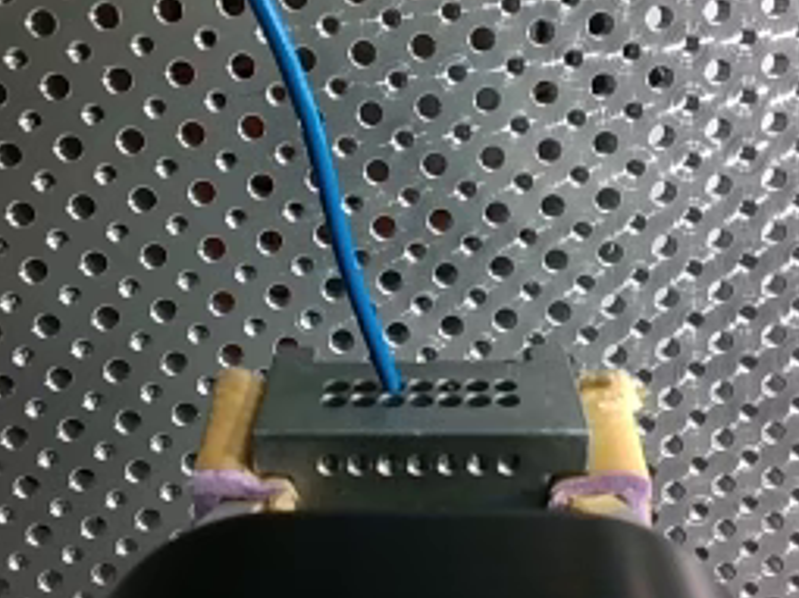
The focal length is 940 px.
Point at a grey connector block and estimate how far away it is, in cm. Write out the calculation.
Pixel: (465, 443)
Edges: (255, 428), (584, 428)
Size in the image = 584 - 255 = 329 px
Physical size: about 3.5 cm
Distance = focal length * physical size / size in the image = 940 * 3.5 / 329 = 10.0 cm
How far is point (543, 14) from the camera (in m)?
0.303
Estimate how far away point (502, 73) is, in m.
0.306
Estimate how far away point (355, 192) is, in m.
0.313
